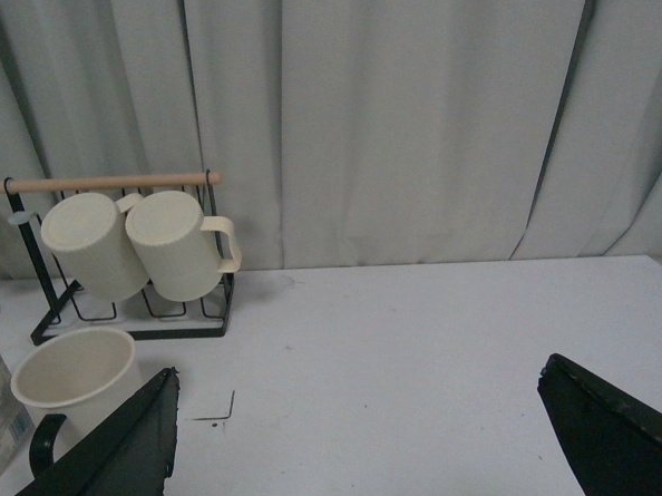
The depth at the cup near (169, 232) is 42.3 cm.
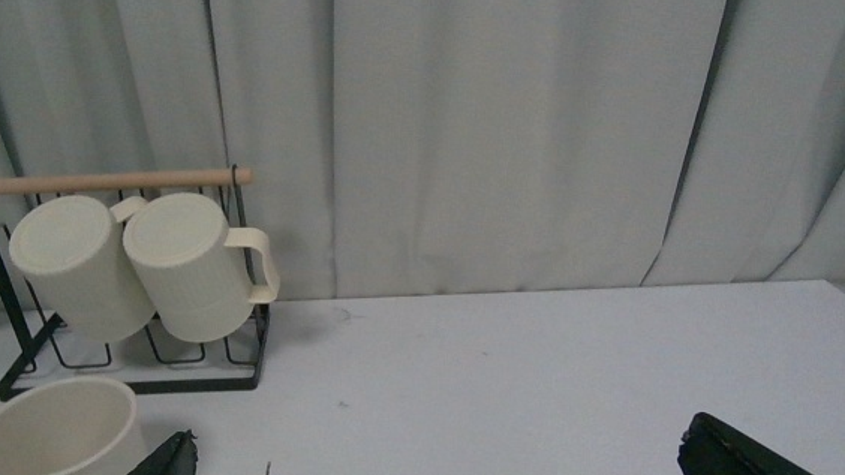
The depth at the cup near (183, 249) is 42.2 cm.
